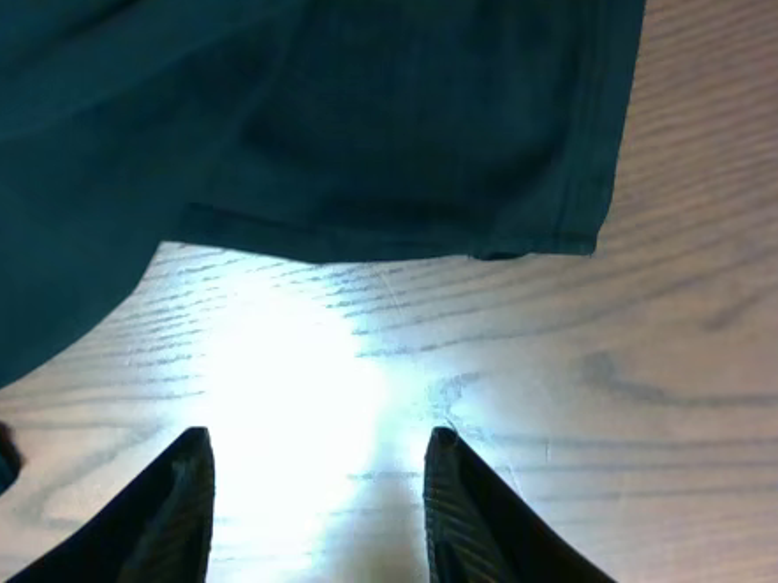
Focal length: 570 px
Estimate the sideways and vertical offset of the black garment at pixel (53, 108) from the gripper's line of sight. [centimetres] Answer in JSON. Positive means right and down.
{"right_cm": -11.4, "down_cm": -3.1}
Project the fingertip-to-black garment at pixel (53, 108) vector onto the approach axis: how long is it? [centimetres] Answer in JSON.
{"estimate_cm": 17.3}
